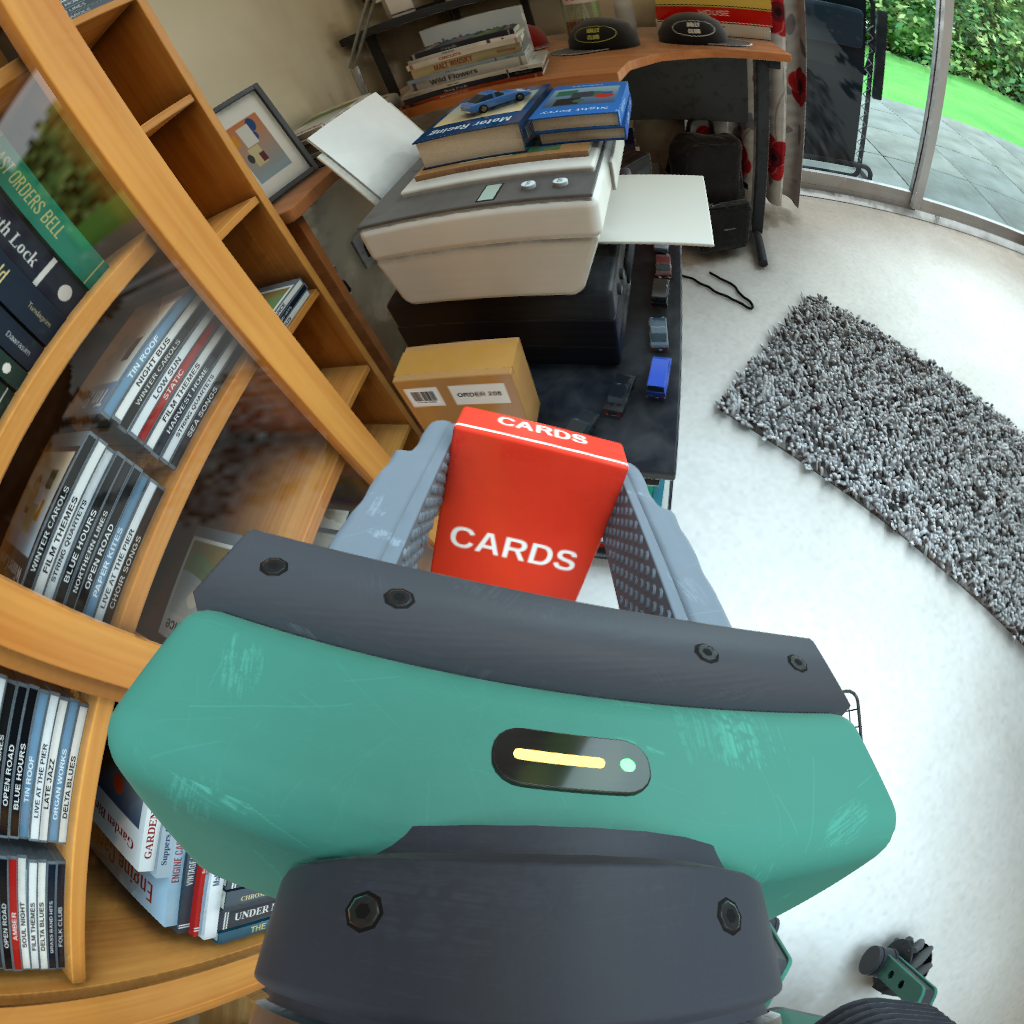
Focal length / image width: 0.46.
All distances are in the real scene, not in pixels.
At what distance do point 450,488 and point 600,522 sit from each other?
2.14 inches

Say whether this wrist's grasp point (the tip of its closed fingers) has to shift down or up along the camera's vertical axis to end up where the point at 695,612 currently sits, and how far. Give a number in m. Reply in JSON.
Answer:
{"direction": "down", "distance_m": 0.039}

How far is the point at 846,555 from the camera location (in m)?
0.780

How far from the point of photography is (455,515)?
0.170 metres

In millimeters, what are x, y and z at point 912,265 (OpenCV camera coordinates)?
(1388, -855, 1067)

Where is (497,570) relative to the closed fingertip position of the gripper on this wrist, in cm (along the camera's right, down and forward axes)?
(-1.3, 3.9, -0.3)

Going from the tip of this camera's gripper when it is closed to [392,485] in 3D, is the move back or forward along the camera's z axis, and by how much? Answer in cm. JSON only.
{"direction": "back", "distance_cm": 6.4}

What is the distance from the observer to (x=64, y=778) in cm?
21.9

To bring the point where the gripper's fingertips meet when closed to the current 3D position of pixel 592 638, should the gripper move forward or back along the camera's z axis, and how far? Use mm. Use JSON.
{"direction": "back", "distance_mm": 115}

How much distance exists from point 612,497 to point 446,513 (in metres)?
0.059

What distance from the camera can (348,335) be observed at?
26.80 inches

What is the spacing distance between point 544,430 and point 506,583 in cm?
6.2

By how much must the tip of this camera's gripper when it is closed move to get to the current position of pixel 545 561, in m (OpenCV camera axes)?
(0.005, 0.035, -0.007)

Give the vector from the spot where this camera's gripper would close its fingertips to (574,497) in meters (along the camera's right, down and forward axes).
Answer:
(0.014, 0.012, -0.023)

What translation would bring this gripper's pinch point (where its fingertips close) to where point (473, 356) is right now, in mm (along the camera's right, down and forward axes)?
(-52, -163, 342)

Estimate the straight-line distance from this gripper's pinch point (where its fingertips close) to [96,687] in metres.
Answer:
0.373

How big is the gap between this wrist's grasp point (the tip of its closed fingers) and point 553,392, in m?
0.477

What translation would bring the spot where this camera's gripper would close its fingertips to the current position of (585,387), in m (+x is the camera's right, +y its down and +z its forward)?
(0.093, -0.153, 0.442)

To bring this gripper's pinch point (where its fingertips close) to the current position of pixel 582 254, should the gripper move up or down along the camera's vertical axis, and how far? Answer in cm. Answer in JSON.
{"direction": "up", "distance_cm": 26.5}

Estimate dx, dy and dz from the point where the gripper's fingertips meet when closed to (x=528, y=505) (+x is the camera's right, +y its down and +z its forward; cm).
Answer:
(-0.1, 1.4, -2.0)
